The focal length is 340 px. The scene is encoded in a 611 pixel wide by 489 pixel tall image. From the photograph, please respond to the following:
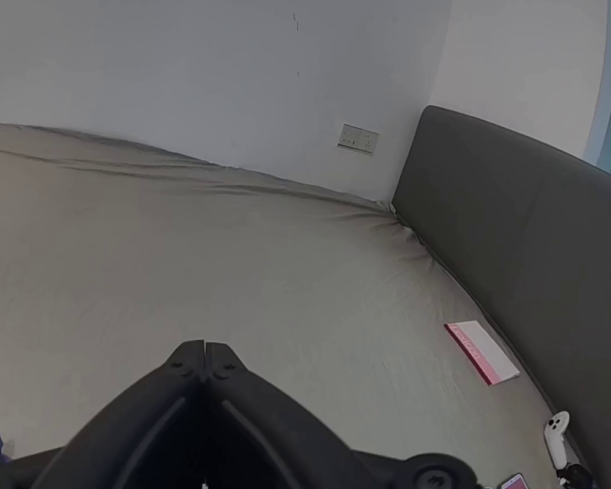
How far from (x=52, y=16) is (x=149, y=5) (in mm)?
427

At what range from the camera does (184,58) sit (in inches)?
43.10

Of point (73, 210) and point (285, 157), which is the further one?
point (285, 157)

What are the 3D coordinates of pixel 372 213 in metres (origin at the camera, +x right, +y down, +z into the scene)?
(0.287, -0.126, 1.427)

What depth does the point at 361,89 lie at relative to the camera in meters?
1.326

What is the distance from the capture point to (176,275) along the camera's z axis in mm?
635

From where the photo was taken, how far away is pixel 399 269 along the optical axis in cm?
103.2

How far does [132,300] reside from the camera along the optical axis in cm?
52.6

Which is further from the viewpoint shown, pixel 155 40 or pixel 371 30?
pixel 371 30

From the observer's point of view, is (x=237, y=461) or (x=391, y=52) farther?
(x=391, y=52)

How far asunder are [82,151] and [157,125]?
0.334m

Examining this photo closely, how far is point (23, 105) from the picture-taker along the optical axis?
97.9 centimetres

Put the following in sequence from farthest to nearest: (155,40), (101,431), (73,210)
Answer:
(155,40)
(73,210)
(101,431)

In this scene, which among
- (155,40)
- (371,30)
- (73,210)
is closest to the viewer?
(73,210)

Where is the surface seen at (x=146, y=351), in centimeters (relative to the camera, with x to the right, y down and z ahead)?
(-22.9, 16.8, 45.3)

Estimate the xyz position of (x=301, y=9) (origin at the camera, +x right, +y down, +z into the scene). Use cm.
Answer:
(4.3, -90.2, 110.8)

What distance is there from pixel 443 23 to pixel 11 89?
6.453ft

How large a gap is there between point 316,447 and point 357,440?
0.475m

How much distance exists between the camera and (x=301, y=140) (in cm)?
137.7

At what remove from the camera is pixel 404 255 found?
1.142m

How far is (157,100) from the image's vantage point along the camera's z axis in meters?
1.146

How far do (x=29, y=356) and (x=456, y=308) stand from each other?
3.287 feet

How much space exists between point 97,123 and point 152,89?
0.936 ft
